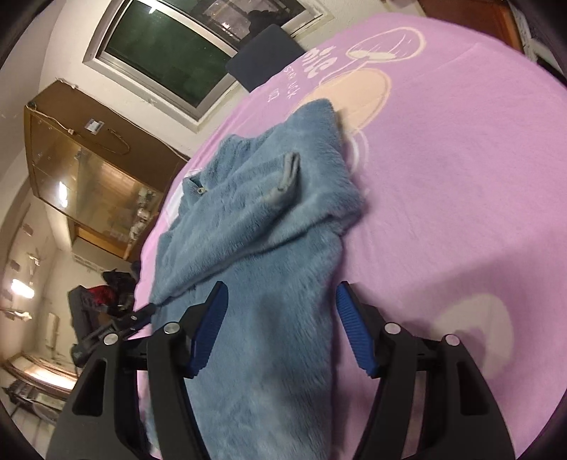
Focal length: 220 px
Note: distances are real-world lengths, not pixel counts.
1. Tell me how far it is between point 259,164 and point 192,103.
approx 149.7 centimeters
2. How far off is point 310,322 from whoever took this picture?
Roughly 10.8 centimeters from the viewpoint.
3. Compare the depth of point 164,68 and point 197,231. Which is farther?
The farther one is point 164,68.
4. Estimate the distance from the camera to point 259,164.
The depth is 21.2 centimeters.
